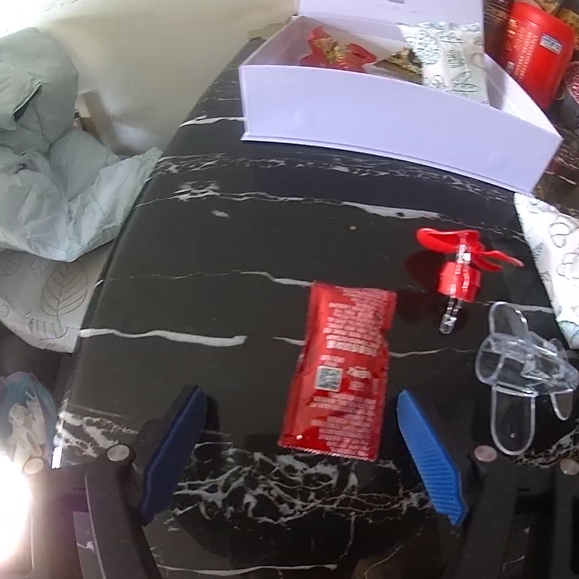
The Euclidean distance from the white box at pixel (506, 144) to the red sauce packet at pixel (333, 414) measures 20 cm.
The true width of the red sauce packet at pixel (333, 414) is 4 cm.
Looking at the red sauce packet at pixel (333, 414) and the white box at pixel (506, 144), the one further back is the white box.
